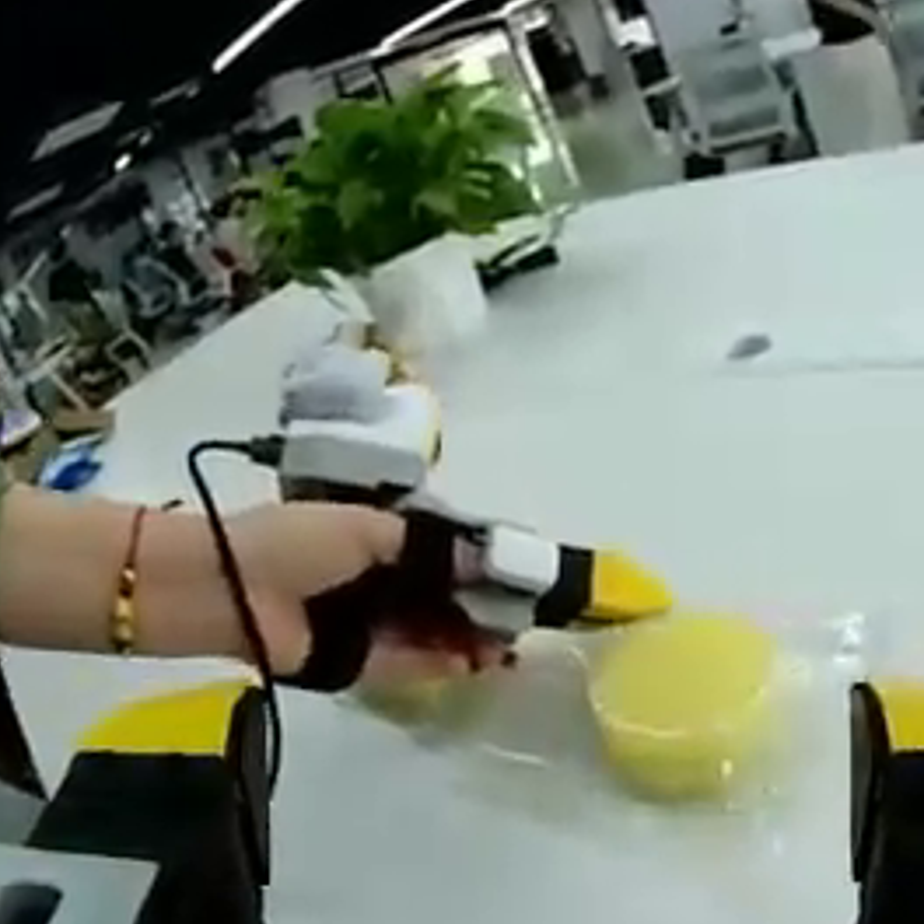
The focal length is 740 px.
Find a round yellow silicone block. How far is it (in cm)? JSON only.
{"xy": [680, 687], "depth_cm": 26.5}
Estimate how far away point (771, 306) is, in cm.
64.2
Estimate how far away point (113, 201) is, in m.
4.79
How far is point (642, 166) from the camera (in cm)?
487.6
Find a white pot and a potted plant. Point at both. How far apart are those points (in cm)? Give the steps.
White pot: pixel (425, 295), depth ≈ 85.9 cm
Potted plant: pixel (379, 204), depth ≈ 80.1 cm
Difference across the image ≈ 10.8 cm
Depth difference = 85.9 - 80.1 = 5.8 cm
Straight-line distance = √(difference across the image² + depth difference²) = √(10.8² + 5.8²) = 12.3 cm
